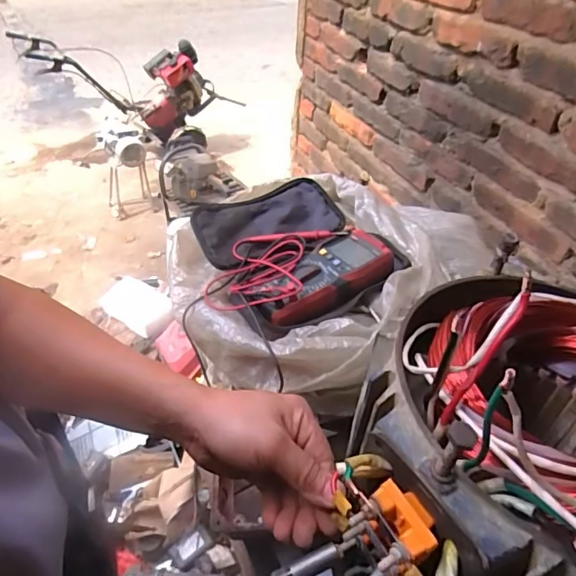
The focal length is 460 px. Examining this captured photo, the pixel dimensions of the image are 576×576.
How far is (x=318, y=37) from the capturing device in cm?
134.5

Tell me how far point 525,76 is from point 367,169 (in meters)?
0.553

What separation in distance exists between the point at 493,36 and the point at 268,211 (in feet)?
1.759

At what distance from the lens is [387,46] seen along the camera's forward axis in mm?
1085

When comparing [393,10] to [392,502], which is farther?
[393,10]

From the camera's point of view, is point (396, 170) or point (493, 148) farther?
point (396, 170)

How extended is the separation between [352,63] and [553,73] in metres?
0.590

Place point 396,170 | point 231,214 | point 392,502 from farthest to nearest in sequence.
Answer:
point 396,170
point 231,214
point 392,502

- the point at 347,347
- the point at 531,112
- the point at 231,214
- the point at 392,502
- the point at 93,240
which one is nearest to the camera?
the point at 392,502

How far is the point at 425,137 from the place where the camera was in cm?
106.5

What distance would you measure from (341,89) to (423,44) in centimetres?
37.5

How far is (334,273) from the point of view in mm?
595

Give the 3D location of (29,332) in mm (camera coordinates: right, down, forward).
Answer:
(-211, 34, 365)

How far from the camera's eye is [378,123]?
3.980 feet

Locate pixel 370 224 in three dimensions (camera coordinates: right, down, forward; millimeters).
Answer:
(122, -100, 696)

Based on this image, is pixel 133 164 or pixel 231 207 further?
pixel 133 164

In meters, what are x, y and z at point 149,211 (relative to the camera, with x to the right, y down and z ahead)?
(-0.876, -0.488, 2.789)

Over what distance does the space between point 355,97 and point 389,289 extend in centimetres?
87.3

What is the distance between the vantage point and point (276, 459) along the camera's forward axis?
1.105 feet

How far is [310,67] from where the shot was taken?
4.735 ft

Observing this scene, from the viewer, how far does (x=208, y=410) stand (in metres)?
0.350

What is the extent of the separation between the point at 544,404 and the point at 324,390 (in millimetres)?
223

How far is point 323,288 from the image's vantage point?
584mm
